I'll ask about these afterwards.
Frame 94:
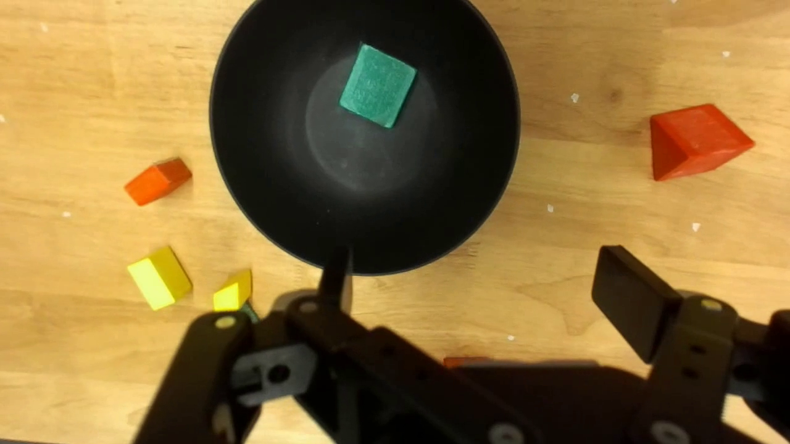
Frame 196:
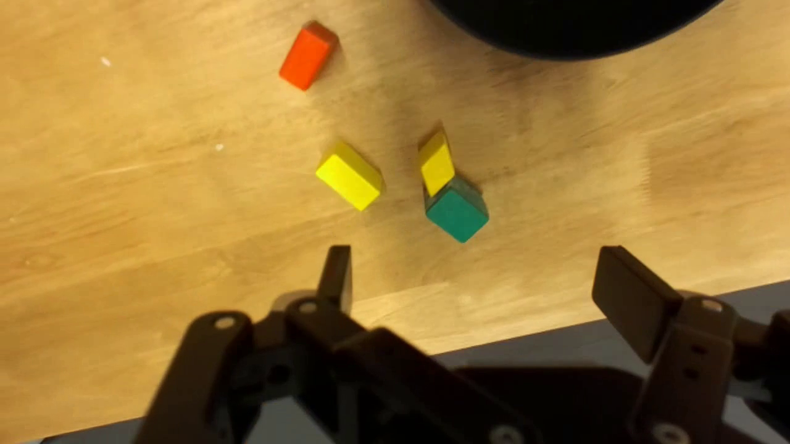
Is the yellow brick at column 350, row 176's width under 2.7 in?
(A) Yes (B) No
(A) Yes
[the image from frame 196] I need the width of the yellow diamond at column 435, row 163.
0.7 in.
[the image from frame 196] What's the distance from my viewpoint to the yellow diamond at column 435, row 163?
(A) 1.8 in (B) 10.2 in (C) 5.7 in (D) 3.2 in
(B) 10.2 in
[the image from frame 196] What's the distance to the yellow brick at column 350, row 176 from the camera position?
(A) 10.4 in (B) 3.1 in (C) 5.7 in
(A) 10.4 in
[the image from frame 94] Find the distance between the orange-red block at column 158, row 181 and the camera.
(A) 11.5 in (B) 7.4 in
(A) 11.5 in
